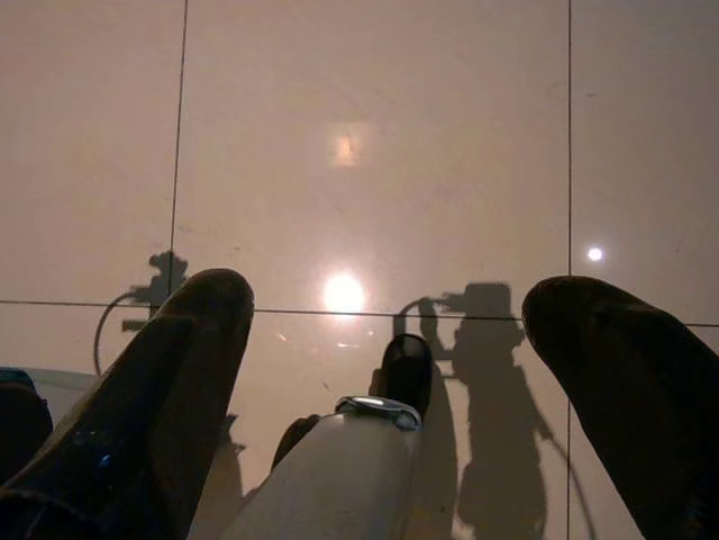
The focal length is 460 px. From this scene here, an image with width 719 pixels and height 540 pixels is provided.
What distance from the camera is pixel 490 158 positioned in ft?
2.09

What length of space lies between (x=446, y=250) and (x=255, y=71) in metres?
0.39

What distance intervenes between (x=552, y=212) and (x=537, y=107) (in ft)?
0.49

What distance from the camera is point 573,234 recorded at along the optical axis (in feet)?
1.97

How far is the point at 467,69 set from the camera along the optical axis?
632mm

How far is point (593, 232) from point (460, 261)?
0.18m

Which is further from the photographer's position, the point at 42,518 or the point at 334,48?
the point at 334,48

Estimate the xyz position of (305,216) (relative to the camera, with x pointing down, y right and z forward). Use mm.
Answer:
(-71, -75, 654)

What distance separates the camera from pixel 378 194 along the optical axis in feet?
2.12

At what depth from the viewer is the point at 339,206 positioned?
650 millimetres

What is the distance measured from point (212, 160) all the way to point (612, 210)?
1.858 feet

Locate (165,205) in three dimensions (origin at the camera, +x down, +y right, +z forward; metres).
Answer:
(-0.091, -0.287, 0.673)

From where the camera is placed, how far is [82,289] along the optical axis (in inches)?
26.59

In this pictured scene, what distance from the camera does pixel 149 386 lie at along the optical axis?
61 mm

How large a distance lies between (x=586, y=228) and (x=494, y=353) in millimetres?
207

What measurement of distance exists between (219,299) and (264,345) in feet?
1.91

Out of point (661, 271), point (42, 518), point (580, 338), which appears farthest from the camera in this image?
point (661, 271)

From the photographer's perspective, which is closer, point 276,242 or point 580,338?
point 580,338

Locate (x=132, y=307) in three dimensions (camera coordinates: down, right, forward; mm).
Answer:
(62, -334, 666)

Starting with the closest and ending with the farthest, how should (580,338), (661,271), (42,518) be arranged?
(42,518) → (580,338) → (661,271)

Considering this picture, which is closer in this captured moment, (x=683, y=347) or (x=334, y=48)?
(x=683, y=347)

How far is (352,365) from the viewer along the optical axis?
24.85 inches

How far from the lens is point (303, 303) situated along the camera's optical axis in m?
0.65
